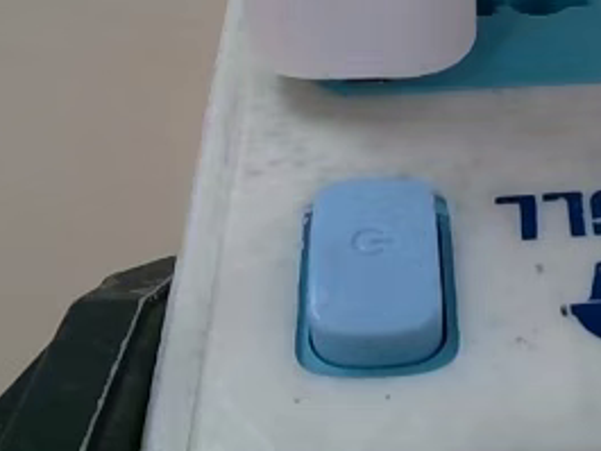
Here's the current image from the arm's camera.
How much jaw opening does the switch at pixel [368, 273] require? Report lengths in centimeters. The switch at pixel [368, 273] has a width of 1.2 centimeters.
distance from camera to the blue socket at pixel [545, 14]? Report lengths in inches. From where the picture was taken, the blue socket at pixel [545, 14] is about 4.2 inches away.
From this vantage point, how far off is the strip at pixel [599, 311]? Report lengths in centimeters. The strip at pixel [599, 311] appears at a camera distance of 7.1 centimeters.
